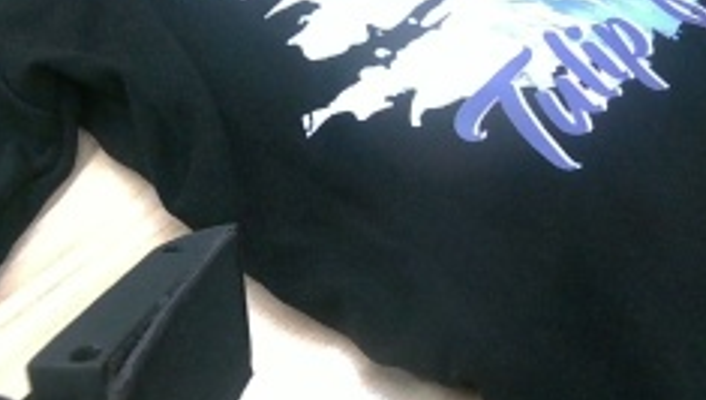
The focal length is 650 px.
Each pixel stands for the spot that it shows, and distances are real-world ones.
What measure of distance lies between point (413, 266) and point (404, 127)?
0.050 meters

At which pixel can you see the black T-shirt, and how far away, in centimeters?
[635,251], 15.1 centimeters

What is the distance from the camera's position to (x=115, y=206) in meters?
0.166

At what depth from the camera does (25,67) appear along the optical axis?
16.9cm

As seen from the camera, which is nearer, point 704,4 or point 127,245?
point 127,245

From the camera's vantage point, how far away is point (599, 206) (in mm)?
161

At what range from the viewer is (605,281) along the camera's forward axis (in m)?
0.145

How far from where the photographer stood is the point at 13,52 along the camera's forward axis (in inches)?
6.93

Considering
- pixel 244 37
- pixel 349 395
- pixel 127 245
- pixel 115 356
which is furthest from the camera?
pixel 244 37

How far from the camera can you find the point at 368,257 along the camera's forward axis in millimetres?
146

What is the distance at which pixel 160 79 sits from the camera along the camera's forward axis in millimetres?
170

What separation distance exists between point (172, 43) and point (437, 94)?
0.244 feet

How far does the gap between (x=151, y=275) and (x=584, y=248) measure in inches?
4.19

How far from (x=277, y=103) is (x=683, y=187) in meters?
0.113

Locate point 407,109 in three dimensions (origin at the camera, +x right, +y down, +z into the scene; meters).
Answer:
(0.016, -0.025, 0.184)

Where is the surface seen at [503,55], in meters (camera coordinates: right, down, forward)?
(0.047, -0.045, 0.200)

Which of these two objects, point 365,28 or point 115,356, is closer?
point 115,356

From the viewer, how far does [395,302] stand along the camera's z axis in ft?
0.452
